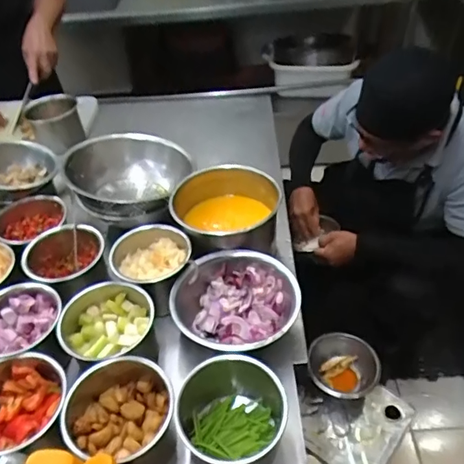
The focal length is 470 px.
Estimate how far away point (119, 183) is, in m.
0.818
